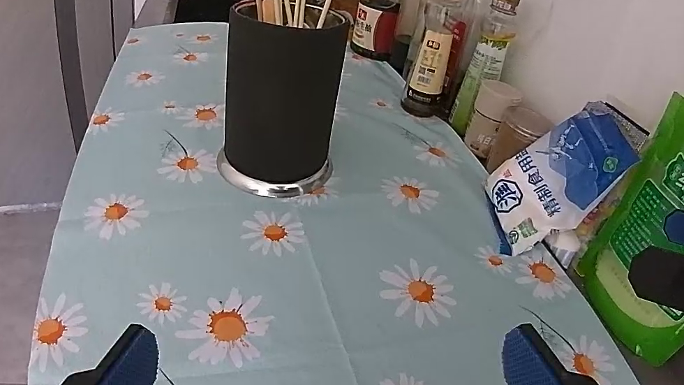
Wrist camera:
For my lab report, what is the width of the black utensil holder near (280, 107)? Answer in a sentence.
=> I'd estimate 10.1cm.
Would you say the blue salt bag near (562, 177) or the green sugar bag near (643, 223) is farther from the camera? Answer in a sentence.
=> I think the blue salt bag.
Work out how far the daisy tablecloth near (331, 302) is from the camera's viewpoint. Tell me briefly.
=> Approximately 32.6cm.
